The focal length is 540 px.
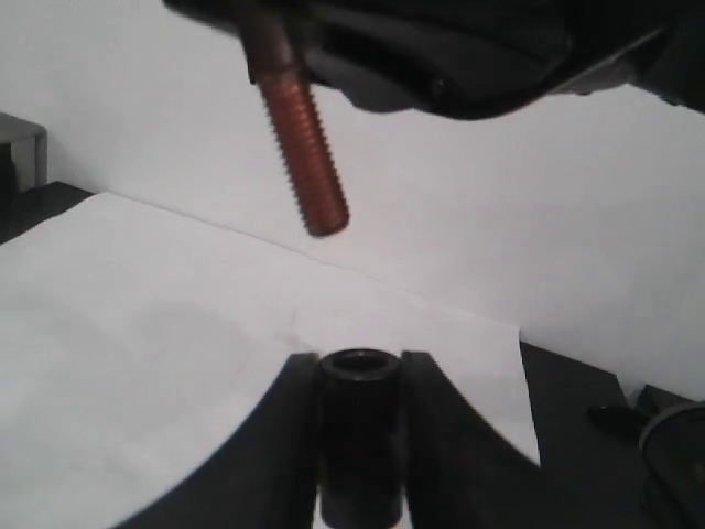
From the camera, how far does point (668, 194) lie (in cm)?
56.8

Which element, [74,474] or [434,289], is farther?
[434,289]

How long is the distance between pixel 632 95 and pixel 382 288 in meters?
0.352

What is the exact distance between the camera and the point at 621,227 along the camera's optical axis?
0.594 m

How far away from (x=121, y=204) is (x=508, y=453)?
73.7cm

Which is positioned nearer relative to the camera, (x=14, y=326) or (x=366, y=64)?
(x=366, y=64)

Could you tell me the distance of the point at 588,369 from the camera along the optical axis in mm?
657

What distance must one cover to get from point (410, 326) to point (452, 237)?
0.385 ft

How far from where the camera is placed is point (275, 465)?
7.5 cm

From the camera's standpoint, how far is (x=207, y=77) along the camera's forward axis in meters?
0.644

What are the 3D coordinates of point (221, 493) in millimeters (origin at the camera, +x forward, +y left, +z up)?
(68, 16, -31)

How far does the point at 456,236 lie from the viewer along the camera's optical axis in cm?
64.7

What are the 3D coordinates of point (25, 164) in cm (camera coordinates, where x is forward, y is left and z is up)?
(72.4, 43.1, 10.1)

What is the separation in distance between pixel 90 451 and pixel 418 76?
0.390 m

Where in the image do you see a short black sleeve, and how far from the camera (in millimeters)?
(358, 452), 104 millimeters

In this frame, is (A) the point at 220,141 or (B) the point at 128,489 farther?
(A) the point at 220,141

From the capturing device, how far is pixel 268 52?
12.1cm

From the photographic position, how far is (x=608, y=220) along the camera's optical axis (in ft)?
1.949
